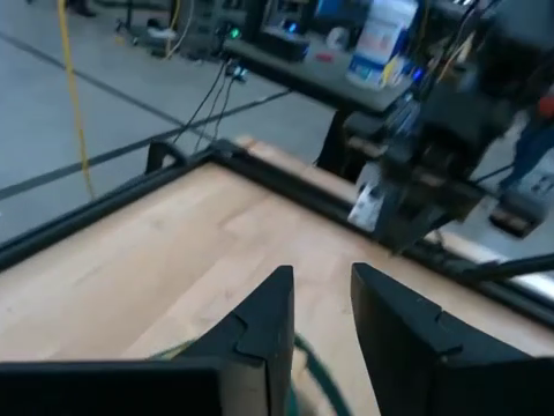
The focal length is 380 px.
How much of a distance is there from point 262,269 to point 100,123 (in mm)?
2420

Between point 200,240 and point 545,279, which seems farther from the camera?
point 545,279

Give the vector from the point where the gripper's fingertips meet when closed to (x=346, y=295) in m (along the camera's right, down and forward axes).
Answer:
(0.084, 0.099, 0.401)

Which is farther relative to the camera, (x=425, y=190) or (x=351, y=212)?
(x=351, y=212)

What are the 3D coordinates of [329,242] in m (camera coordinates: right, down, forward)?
(0.085, 0.055, 0.603)

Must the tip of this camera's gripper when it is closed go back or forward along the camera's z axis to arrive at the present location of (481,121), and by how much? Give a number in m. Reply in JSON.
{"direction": "forward", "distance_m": 0.159}

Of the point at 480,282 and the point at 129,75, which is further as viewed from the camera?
the point at 129,75

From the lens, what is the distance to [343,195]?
0.72 m

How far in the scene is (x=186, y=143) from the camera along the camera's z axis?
8.626 ft

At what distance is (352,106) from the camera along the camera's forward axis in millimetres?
900

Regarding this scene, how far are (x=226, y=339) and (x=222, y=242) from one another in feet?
1.54

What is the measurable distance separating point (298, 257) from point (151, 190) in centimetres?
24.4

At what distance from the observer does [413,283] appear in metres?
0.57

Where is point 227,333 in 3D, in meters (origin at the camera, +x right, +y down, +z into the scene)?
(-0.009, 0.022, 0.066)

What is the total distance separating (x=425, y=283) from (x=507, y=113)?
14.30 inches

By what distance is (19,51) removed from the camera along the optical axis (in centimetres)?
309.5

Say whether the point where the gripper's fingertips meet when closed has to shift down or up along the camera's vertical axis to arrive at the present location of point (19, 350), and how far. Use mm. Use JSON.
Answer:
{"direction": "down", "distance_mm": 104}

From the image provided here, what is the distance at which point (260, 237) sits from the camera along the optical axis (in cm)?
56.3

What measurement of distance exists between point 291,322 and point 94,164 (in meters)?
2.28

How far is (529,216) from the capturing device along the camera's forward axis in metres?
0.29

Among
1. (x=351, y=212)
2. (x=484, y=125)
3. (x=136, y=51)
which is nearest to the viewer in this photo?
(x=484, y=125)

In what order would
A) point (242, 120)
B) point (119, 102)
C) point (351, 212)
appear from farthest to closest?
point (242, 120) > point (119, 102) > point (351, 212)

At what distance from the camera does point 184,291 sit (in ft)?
1.43

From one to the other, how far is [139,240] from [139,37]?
4.36 m

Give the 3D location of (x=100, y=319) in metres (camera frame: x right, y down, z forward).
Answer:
(-0.176, 0.111, 0.374)

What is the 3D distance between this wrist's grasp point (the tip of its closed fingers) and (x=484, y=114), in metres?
0.23

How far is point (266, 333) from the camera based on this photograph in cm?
6.6
